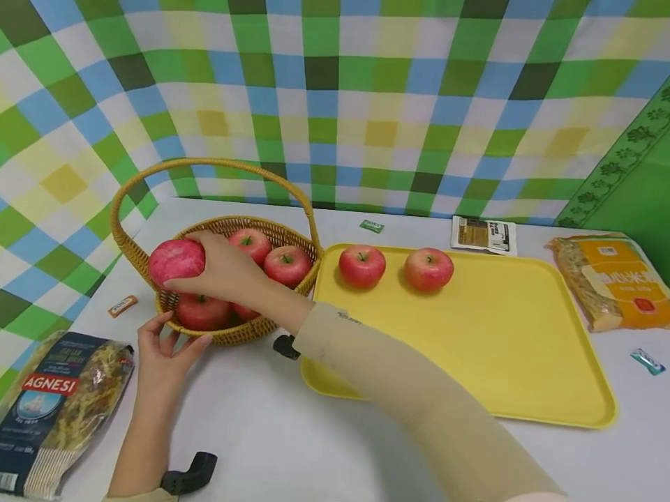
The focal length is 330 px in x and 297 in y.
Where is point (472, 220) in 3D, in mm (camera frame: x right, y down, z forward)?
(286, -69, 691)

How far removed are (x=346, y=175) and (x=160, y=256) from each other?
0.40m

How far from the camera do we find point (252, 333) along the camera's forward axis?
48.0 centimetres

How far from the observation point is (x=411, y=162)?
623 mm

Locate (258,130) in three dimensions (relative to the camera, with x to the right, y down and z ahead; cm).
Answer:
(-14.3, -24.9, 60.8)

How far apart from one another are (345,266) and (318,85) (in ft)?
1.07

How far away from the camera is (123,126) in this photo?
1.845 feet

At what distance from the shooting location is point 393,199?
0.71 m

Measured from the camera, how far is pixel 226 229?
58.6cm

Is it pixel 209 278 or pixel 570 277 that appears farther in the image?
pixel 570 277

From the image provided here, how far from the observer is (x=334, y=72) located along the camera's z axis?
504 millimetres

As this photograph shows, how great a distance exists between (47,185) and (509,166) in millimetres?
769

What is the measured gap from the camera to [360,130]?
58.2 cm

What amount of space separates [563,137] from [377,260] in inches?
14.80

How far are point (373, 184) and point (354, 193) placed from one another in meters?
0.05

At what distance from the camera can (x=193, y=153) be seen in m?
0.66

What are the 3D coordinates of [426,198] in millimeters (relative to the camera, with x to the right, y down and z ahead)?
(194, -124, 703)

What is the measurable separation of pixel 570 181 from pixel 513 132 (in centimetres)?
18.3

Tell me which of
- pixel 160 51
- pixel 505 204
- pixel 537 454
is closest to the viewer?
pixel 537 454

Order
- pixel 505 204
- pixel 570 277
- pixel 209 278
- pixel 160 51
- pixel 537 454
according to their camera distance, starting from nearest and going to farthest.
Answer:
pixel 209 278
pixel 537 454
pixel 160 51
pixel 570 277
pixel 505 204

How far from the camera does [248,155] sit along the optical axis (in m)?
0.66

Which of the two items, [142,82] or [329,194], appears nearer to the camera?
[142,82]

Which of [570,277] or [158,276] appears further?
[570,277]
